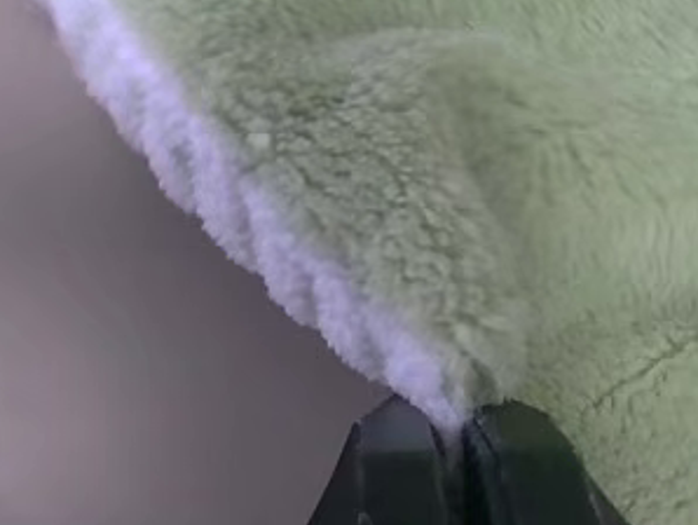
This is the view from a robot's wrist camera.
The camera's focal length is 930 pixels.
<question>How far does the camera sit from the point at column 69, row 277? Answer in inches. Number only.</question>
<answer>4.3</answer>
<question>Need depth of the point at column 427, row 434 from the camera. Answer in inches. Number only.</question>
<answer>3.1</answer>
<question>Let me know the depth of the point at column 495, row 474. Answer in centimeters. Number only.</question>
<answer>7.4</answer>
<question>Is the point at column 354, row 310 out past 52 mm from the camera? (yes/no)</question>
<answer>yes</answer>
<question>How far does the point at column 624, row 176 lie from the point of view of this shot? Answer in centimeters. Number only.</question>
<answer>10.5</answer>
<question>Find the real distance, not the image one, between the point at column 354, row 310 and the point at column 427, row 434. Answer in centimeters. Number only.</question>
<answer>1.5</answer>
